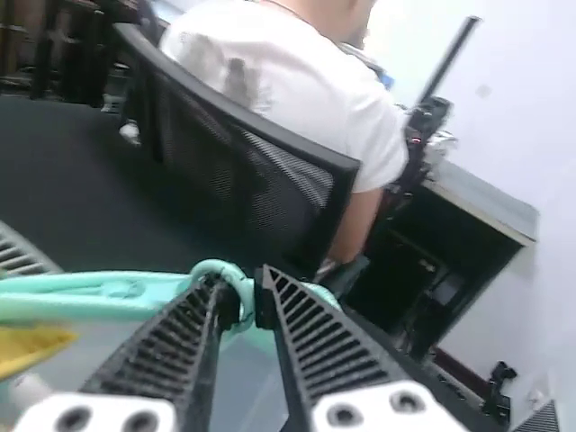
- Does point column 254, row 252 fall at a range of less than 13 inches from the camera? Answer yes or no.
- no
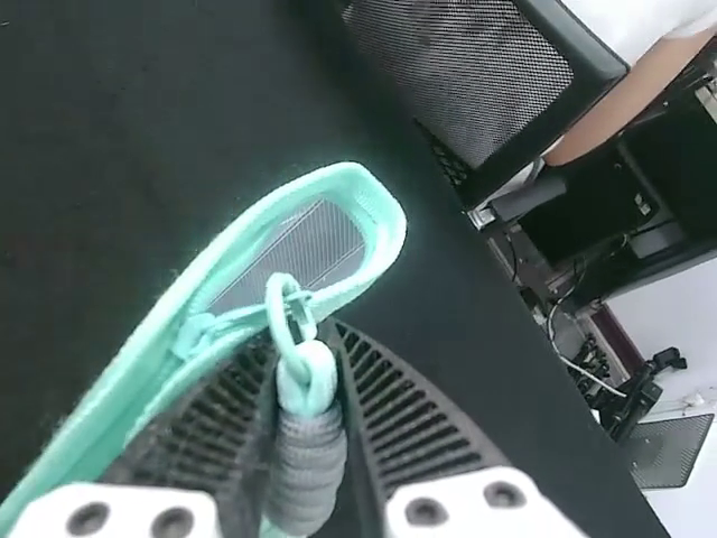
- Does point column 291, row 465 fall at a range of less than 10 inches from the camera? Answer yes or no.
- yes
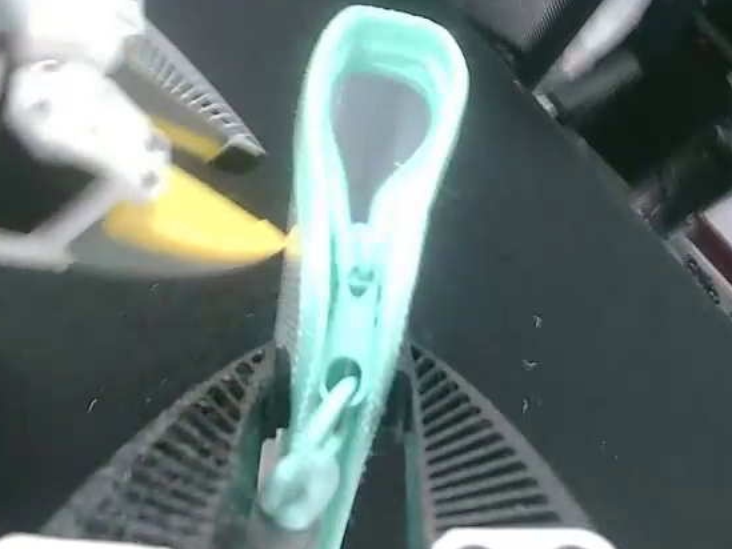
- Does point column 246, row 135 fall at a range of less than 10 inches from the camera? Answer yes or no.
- yes
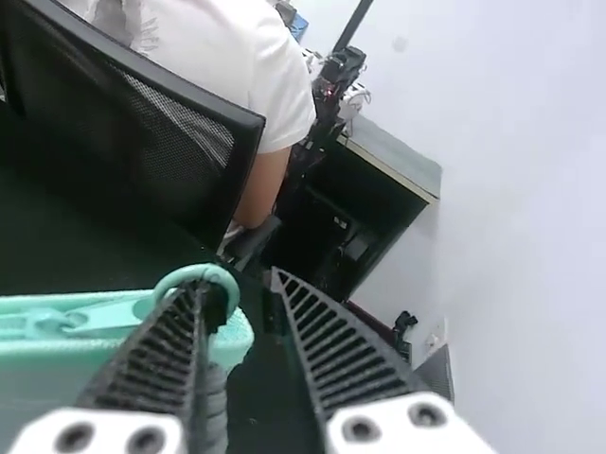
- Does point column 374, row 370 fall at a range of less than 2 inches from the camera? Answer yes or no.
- no
